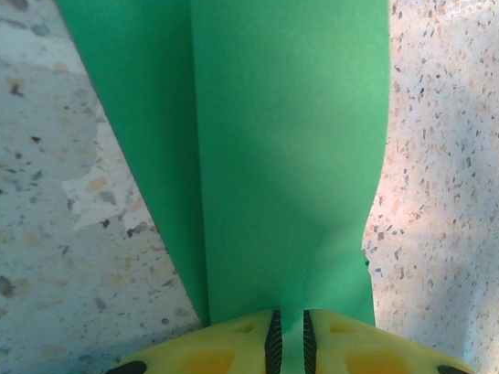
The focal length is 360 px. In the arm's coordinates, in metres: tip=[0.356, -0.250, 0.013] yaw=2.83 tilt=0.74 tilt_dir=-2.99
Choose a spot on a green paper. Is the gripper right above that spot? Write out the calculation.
Green paper: pixel (128, 22)
Spot straight below the gripper: (283, 320)
Error right in the picture ≈ -0.035 m
Error up in the picture ≈ 0.069 m
Picture right, in the arm's axes = (cos(yaw), sin(yaw)) = (cos(2.83), sin(2.83)) = (-0.952, 0.307)
Picture up, in the arm's axes = (-sin(yaw), cos(yaw)) = (-0.307, -0.952)
Move = error right × picture right + error up × picture up = -0.035 × (-0.952, 0.307) + 0.069 × (-0.307, -0.952) = (0.012, -0.076) m
Goal = tip + move = (0.356, -0.250) + (0.012, -0.076) = (0.368, -0.326) m
Distance to move = √(0.012² + (-0.076)²) = 0.077 m
Lined up (within 0.02 m)? 0.077 ≥ 0.02, so no
